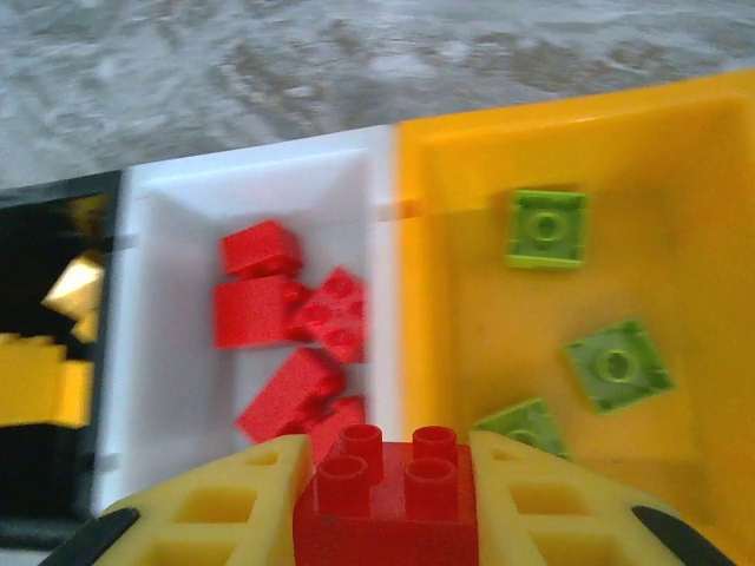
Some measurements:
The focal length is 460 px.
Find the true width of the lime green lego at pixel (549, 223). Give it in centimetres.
3.1 centimetres
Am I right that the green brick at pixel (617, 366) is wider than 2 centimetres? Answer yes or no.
Yes
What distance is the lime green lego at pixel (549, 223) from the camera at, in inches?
8.0 inches
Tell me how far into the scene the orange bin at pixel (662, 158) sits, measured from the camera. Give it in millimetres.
177 millimetres
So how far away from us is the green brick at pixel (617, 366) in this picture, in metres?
0.187 metres
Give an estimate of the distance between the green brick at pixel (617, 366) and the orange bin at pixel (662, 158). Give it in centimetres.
8.4 centimetres
